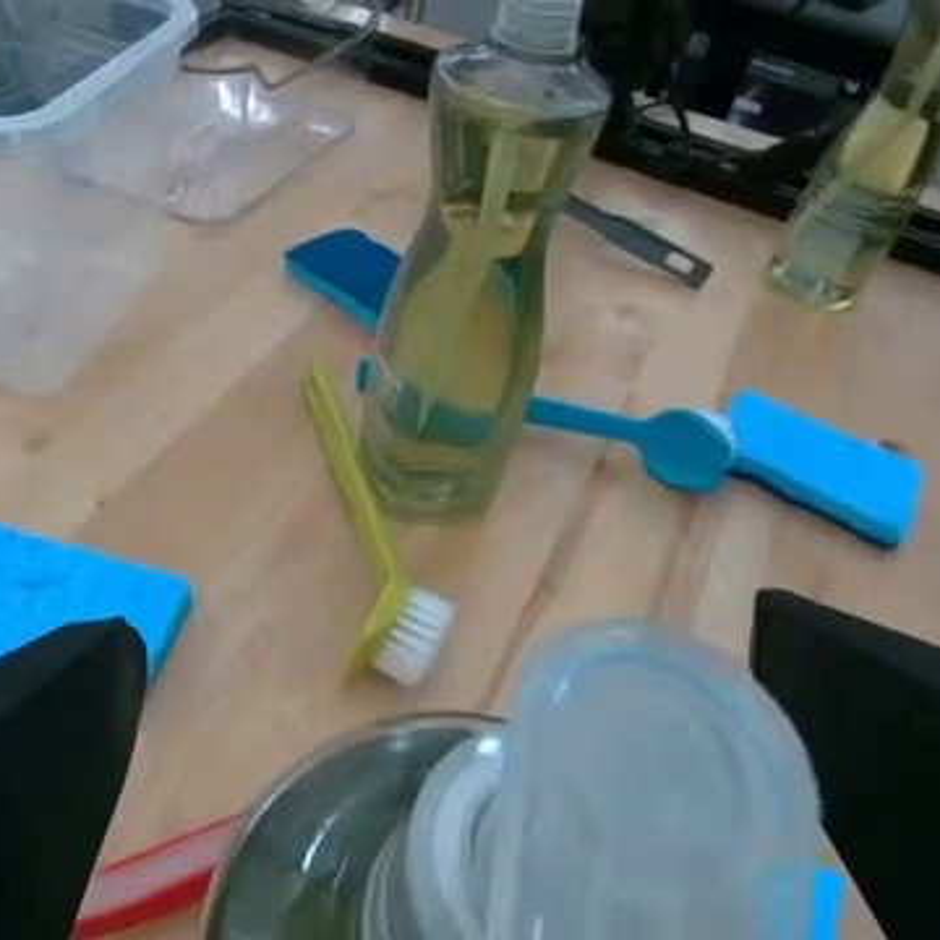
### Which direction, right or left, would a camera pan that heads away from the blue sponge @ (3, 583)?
right

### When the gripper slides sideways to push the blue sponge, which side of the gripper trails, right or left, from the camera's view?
right

